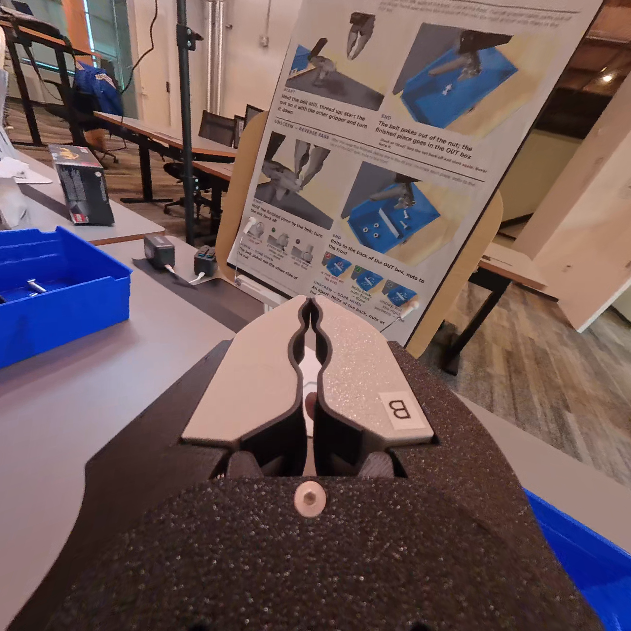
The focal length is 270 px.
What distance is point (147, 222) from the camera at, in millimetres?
About 827 mm from the camera.
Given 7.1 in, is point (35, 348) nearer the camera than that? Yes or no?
No.
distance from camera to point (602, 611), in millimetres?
I'd estimate 275 mm.
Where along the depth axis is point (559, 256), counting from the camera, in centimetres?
Close to 351.0 cm.
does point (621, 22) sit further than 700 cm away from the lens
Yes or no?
No.
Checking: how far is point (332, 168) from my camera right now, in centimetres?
About 31.9 cm from the camera.
